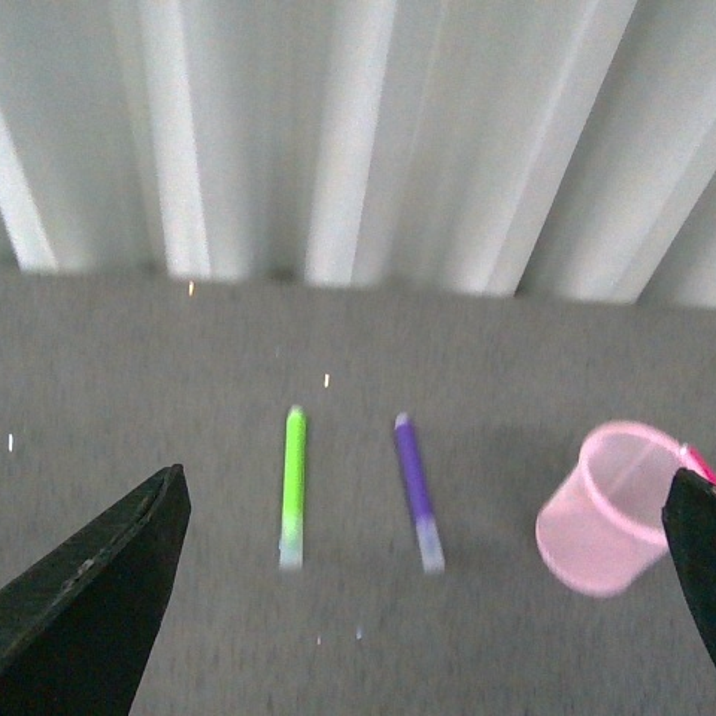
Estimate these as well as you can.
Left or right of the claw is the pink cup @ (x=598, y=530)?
Right
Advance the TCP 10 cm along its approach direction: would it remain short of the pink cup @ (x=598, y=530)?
Yep
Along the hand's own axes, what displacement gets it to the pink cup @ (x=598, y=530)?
14.1 cm right, then 21.4 cm down, then 20.1 cm forward
